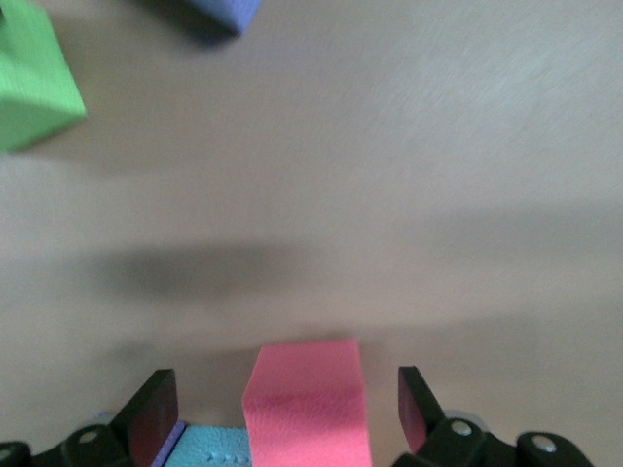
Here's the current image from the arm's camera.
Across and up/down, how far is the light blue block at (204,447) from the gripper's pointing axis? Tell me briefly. The gripper should go 5.5 cm left and 7.7 cm down.
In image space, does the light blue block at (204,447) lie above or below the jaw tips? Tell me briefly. The light blue block at (204,447) appears below the jaw tips in the photo.
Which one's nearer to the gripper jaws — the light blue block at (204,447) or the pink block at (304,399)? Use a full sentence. Of the light blue block at (204,447) and the pink block at (304,399), the one the claw is nearest to is the pink block.
